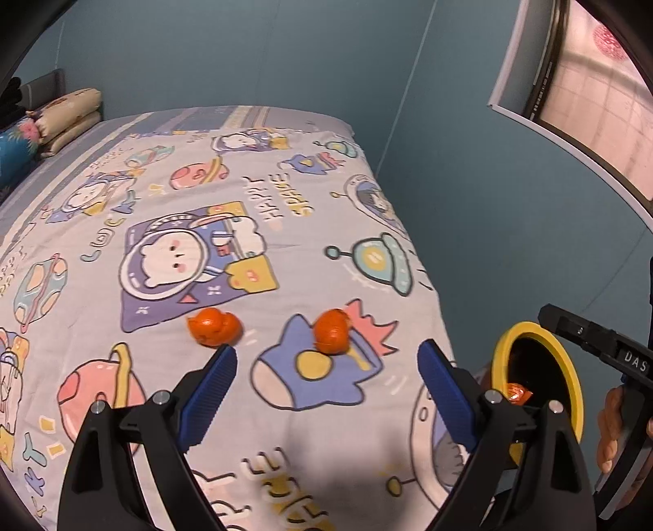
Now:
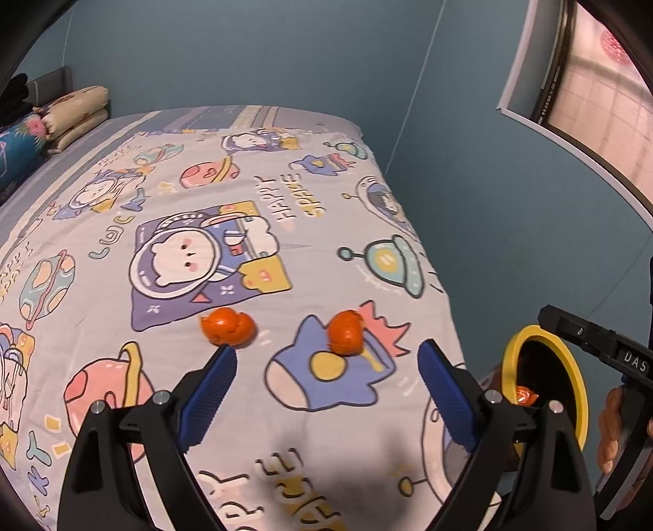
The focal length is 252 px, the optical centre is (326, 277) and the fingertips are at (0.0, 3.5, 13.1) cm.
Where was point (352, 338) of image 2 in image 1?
[338, 336]
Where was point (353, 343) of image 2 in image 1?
[338, 342]
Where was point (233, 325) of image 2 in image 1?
[218, 325]
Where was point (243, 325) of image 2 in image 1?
[229, 325]
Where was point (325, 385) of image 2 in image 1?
[311, 384]
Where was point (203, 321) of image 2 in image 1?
[190, 322]
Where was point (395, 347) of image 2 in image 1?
[382, 345]
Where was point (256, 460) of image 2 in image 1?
[242, 460]
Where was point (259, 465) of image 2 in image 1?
[245, 464]
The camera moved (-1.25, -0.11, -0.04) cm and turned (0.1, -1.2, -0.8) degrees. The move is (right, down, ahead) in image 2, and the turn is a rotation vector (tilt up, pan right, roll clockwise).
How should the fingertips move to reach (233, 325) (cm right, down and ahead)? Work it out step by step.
In image 1: (218, 325)
Lens distortion: small
Corrected for the turn = (218, 325) rotated by (-0.1, 1.2, 0.8) degrees = (224, 324)
Parallax in x = 224 - 233 = -9 px, too small to triangulate
Estimated depth: about 27.6 cm
Right of the camera: about -10.9 cm
Down from the camera: about 5.6 cm
Offset = (right, down, depth) - fingertips = (-10.9, 5.6, 27.6) - (0.0, 3.5, 13.1) = (-10.9, 2.1, 14.5) cm
Is that point where the fingertips would close? no
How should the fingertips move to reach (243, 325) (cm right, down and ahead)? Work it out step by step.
In image 1: (229, 325)
Lens distortion: small
Corrected for the turn = (229, 325) rotated by (-0.1, 1.2, 0.8) degrees = (234, 324)
Parallax in x = 234 - 243 = -9 px, too small to triangulate
Estimated depth: about 28.7 cm
Right of the camera: about -10.0 cm
Down from the camera: about 5.7 cm
Offset = (right, down, depth) - fingertips = (-10.0, 5.7, 28.7) - (0.0, 3.5, 13.1) = (-10.0, 2.2, 15.6) cm
Is that point where the fingertips would close? no
